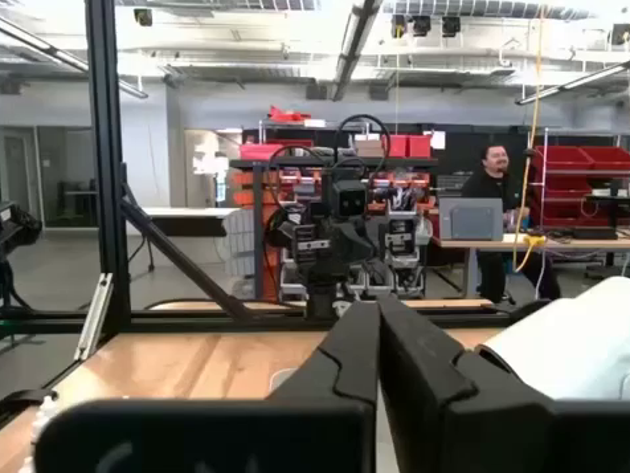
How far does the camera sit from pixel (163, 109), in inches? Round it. 192 inches.
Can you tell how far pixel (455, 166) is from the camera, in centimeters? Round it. 405 centimeters.
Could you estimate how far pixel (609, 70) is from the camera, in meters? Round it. 4.39 meters.
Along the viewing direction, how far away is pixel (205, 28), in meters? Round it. 4.43 meters.
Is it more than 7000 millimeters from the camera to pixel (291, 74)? No.
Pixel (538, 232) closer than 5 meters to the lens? Yes.
